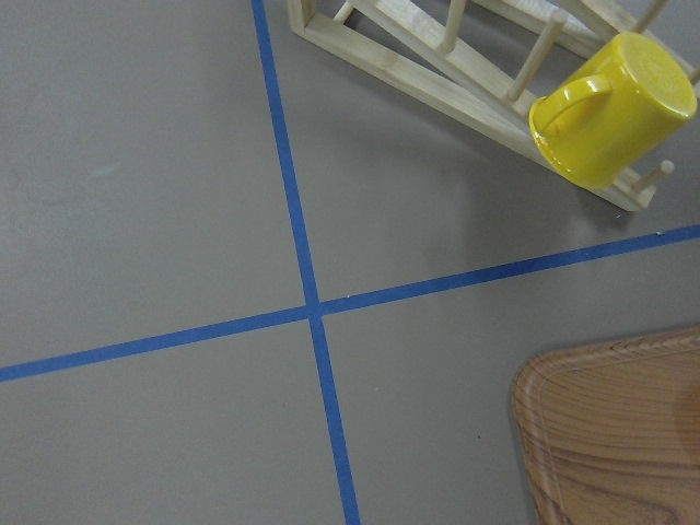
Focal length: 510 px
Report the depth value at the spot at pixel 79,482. The camera is 13.9 in from the spot at pixel 79,482.
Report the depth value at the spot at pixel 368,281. The camera is 14.9 in from the spot at pixel 368,281.
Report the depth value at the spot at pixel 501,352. The camera is 14.4 in from the spot at pixel 501,352.
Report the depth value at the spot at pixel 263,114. The camera is 16.0 in from the spot at pixel 263,114.
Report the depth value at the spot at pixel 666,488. The camera is 13.1 in from the spot at pixel 666,488.
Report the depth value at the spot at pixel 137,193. The camera is 15.6 in from the spot at pixel 137,193.
